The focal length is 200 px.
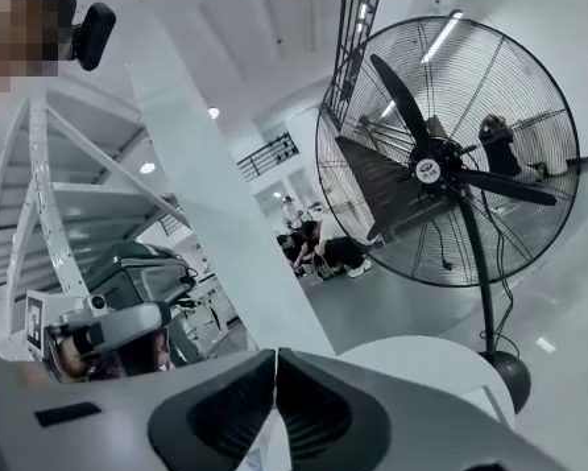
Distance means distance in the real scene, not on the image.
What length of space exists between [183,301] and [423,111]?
83.6 cm

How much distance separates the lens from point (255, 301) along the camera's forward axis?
2.242ft

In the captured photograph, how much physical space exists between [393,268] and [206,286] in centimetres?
70.8

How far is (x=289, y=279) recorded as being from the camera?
2.453ft

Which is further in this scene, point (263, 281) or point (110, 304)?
point (263, 281)

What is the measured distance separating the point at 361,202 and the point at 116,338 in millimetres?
732

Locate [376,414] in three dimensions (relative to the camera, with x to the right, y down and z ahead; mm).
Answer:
(27, 55, 46)

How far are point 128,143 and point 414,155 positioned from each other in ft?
4.048

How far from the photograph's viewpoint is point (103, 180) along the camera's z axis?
32.28 inches

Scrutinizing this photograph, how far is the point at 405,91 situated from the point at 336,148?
0.286 m

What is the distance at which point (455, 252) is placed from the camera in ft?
1.856

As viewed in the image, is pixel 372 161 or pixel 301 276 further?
pixel 301 276

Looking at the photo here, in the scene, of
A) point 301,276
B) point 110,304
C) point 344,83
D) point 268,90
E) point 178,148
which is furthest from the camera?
point 268,90

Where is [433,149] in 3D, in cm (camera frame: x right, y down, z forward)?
(37.2, -23.1, 45.5)

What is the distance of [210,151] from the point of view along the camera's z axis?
25.84 inches

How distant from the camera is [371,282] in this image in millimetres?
1791

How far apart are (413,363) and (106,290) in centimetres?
83.1

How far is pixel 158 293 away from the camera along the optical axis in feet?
1.586

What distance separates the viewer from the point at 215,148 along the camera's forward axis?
66.1 centimetres

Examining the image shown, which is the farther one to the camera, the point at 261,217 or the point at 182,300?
the point at 261,217

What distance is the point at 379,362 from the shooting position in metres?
0.429

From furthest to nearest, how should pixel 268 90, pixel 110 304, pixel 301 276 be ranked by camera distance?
pixel 268 90
pixel 301 276
pixel 110 304

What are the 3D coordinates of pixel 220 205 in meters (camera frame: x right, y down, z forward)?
(-0.255, -0.109, 0.664)
